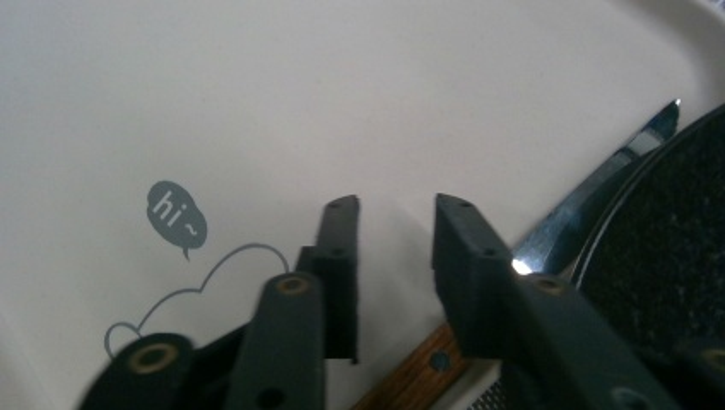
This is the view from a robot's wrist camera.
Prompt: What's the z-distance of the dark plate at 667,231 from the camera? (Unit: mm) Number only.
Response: 102

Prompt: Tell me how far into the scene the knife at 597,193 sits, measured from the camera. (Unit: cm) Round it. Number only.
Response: 12

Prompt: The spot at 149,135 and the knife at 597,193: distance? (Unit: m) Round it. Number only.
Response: 0.17

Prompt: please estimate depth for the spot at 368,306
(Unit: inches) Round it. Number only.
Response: 5

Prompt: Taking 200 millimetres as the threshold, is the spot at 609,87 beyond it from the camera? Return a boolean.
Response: false

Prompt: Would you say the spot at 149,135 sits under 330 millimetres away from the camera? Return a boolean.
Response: true

